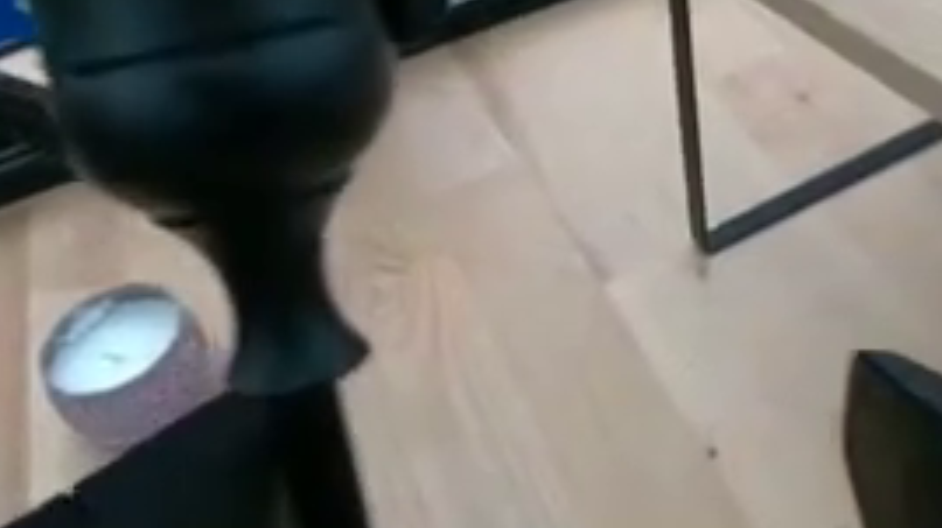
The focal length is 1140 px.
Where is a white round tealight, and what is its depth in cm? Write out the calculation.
Position in the image: (127, 358)
Edges: (53, 404), (193, 324)
Size in pixels = sqrt((193 - 53)**2 + (404 - 324)**2) = 161 px
Real size ~ 5.8 cm
Depth = focal length * real size / size in pixels = 1140 * 5.8 / 161 = 41.1 cm
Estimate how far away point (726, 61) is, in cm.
54.7
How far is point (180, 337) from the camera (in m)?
0.433
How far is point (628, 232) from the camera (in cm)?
47.0
